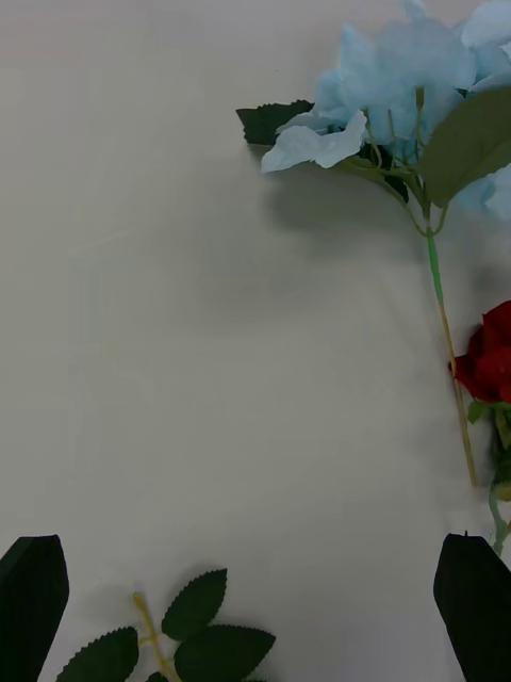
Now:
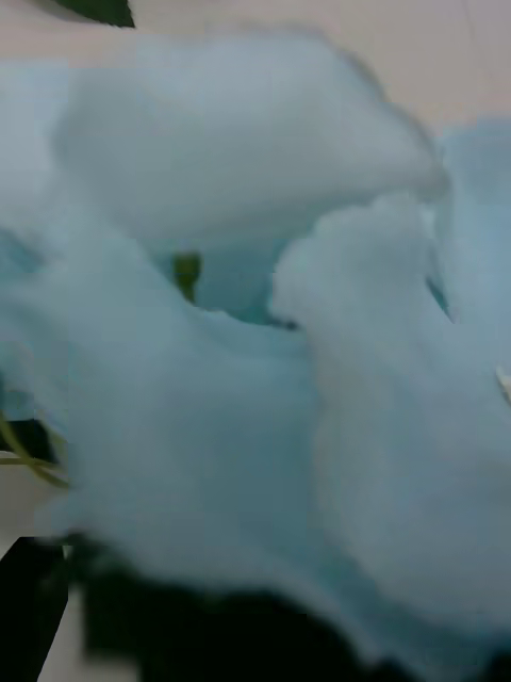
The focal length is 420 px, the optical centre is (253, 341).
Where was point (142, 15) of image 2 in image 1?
out of view
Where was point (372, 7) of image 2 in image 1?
out of view
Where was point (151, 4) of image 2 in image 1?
out of view
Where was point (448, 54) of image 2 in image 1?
out of view
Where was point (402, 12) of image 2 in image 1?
out of view
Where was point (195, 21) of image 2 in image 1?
out of view
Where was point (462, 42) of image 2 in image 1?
out of view
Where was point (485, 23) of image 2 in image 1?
out of view
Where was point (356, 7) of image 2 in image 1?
out of view
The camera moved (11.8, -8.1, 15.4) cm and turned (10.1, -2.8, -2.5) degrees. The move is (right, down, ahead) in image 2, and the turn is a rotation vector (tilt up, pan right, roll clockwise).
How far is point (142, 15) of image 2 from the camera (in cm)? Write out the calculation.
In image 1: out of view, so can't triangulate
Depth: about 17.1 cm
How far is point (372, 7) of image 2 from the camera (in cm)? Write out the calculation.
In image 1: out of view, so can't triangulate
Depth: about 19.4 cm
